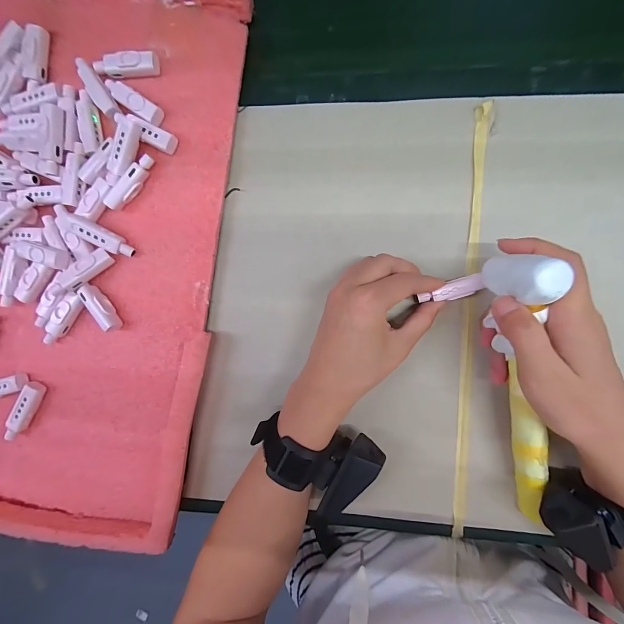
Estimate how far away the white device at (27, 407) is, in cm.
28.5
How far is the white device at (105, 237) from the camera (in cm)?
27.3
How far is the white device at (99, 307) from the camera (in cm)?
27.5
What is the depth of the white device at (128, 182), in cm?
27.0
